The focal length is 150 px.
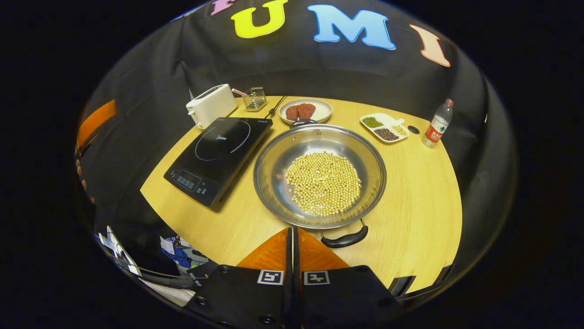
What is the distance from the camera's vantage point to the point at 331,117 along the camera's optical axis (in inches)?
20.84

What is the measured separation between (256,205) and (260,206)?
11 mm

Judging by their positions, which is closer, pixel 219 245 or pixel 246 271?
pixel 246 271

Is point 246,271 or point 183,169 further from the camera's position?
point 183,169

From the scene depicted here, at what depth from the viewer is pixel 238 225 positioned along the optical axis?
0.28 m

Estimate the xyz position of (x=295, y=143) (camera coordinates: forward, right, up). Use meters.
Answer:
(0.365, 0.010, 0.059)

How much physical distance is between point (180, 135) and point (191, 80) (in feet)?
1.93

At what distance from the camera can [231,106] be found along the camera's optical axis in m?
0.63

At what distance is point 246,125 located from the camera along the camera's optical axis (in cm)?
45.2

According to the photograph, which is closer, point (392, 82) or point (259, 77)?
point (392, 82)

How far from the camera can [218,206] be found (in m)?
0.32

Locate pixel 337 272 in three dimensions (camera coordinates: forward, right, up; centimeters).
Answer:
(6.0, 2.6, -7.0)

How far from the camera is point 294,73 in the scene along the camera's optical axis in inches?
23.55

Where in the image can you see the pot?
(274, 155)

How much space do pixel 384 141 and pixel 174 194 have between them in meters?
0.69

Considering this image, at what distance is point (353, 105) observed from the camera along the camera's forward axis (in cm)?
58.8

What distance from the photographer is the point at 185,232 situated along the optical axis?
27.1 cm

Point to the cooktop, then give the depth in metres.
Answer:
(219, 155), 0.368 metres

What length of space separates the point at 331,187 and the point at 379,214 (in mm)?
128
